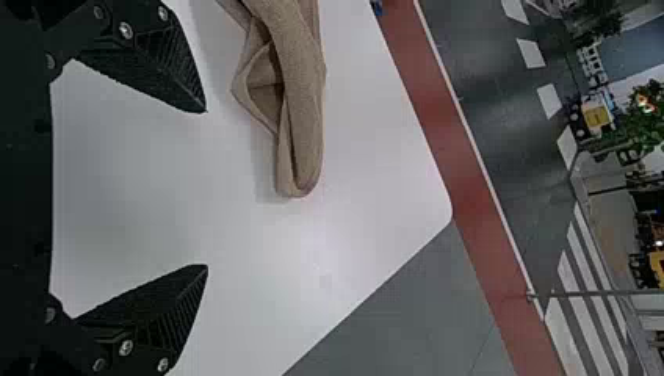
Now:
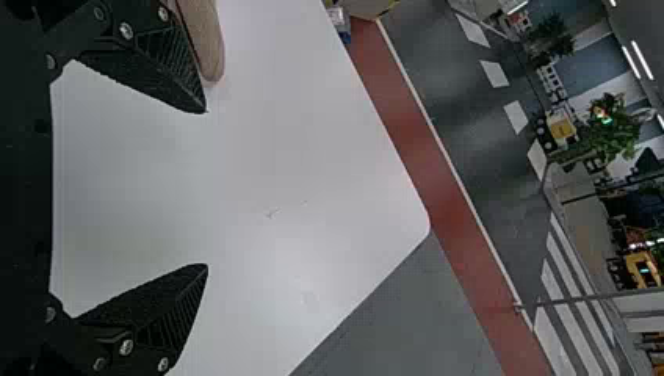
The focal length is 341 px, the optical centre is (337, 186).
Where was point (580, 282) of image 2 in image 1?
[598, 276]
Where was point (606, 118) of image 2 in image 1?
[649, 107]
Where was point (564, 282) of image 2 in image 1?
[581, 275]
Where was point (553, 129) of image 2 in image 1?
[588, 116]
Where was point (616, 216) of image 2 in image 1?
[645, 211]
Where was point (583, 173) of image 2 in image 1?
[615, 164]
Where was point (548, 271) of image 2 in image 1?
[566, 263]
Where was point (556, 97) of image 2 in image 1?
[595, 82]
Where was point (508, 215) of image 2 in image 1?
[530, 203]
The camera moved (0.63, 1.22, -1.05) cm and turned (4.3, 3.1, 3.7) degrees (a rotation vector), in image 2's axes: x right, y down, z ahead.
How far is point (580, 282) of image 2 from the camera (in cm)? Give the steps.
In image 1: (598, 276)
Lens distortion: small
Corrected for the turn = (598, 276) rotated by (-4.3, -3.1, -3.7) degrees = (581, 283)
Parallax in x = 581 - 580 = 1 px, too small to triangulate
Estimated depth ≈ 512.1 cm
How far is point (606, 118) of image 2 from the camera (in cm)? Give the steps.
In image 1: (649, 107)
Lens distortion: small
Corrected for the turn = (649, 107) rotated by (-4.3, -3.1, -3.7) degrees = (608, 118)
Parallax in x = 608 - 606 = 2 px, too small to triangulate
Estimated depth ≈ 749.8 cm
